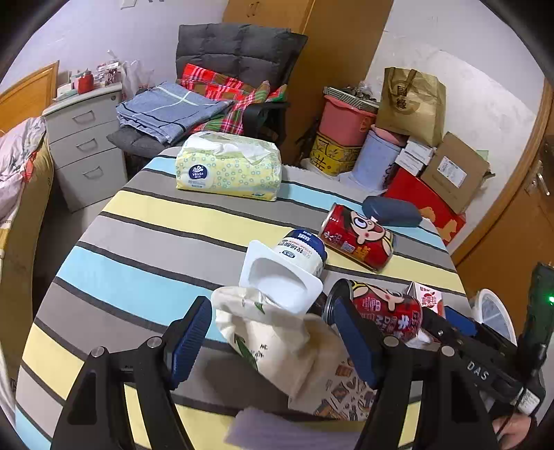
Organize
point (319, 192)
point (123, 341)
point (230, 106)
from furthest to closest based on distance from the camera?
point (230, 106) → point (319, 192) → point (123, 341)

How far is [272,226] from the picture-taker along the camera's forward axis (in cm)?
24.6

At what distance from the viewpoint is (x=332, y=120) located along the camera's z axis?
83.3 centimetres

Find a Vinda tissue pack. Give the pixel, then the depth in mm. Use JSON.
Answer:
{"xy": [226, 169], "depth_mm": 235}

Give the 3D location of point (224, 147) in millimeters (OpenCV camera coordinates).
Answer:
(-59, -112, 230)

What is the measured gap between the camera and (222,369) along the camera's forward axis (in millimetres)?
132

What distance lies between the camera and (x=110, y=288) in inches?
5.65

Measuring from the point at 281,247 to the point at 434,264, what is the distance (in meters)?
0.300

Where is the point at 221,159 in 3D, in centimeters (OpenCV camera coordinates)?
(-6.2, -9.7, 22.9)

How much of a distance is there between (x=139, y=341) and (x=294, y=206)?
239 millimetres

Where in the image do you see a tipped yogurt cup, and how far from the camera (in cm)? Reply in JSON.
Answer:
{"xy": [287, 273], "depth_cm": 14.3}

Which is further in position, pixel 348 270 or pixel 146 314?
pixel 348 270

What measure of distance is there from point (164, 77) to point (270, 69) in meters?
0.748

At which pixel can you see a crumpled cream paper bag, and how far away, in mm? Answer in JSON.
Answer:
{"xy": [273, 342], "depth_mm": 128}

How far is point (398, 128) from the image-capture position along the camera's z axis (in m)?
0.696

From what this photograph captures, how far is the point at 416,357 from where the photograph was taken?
0.063 m

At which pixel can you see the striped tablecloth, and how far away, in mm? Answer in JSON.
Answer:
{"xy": [145, 221], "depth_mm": 202}

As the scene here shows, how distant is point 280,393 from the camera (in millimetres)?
130

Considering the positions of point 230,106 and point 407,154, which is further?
point 407,154

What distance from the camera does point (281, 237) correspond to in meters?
0.238

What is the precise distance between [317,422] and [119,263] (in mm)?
218

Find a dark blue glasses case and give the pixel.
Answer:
(393, 211)
